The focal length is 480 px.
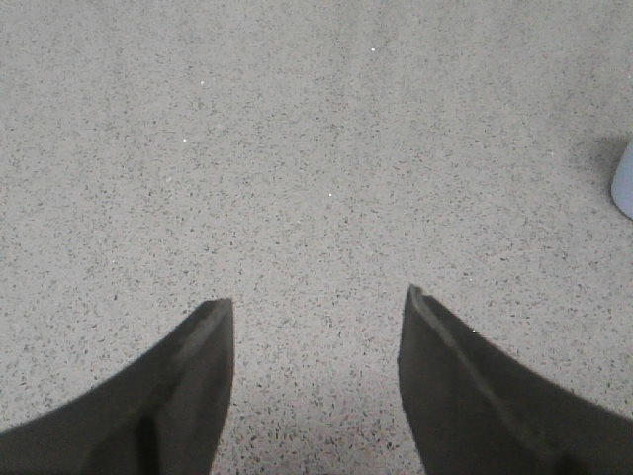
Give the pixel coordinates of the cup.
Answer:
(623, 178)

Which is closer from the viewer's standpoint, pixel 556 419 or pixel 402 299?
pixel 556 419

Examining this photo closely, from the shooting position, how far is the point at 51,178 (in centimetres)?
38.7

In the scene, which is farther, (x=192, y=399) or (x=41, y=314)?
(x=41, y=314)

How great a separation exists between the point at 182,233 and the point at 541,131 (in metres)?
0.32

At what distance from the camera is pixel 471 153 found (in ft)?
1.36

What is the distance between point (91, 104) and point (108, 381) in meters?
0.42

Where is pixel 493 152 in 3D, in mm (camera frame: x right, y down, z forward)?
(150, -54, 416)

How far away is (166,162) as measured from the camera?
40.0cm

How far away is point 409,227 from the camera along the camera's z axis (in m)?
0.37

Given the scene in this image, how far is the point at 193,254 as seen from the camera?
0.35 m

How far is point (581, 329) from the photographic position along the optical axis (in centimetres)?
32.4

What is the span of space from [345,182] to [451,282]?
0.377 ft

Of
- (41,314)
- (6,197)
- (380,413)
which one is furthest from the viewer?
(6,197)

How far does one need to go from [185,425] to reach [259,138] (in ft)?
1.15

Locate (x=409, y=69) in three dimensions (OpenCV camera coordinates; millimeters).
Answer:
(91, -144, 480)

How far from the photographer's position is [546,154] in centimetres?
41.7

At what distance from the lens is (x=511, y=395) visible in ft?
0.24
